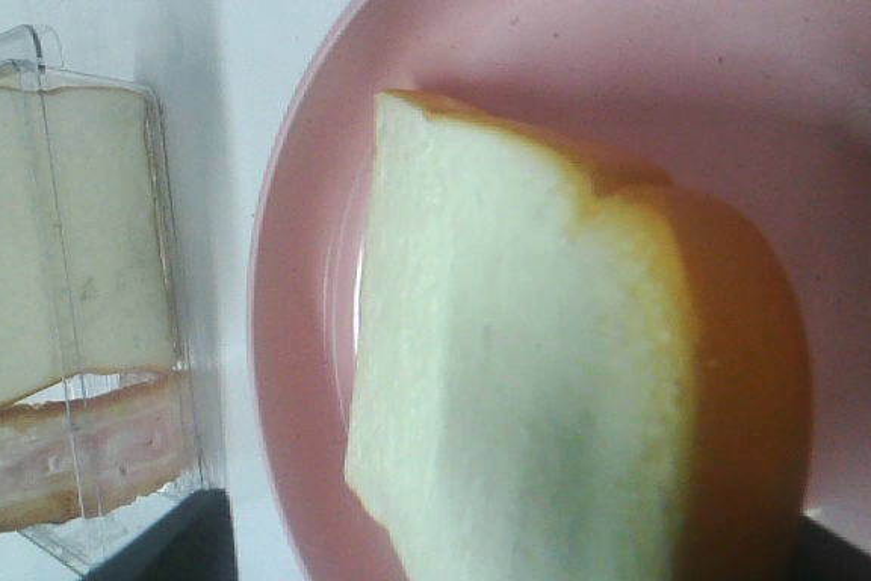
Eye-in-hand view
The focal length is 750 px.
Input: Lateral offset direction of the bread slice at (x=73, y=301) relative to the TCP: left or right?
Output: left
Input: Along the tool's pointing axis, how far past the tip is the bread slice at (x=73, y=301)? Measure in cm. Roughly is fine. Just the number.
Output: 15
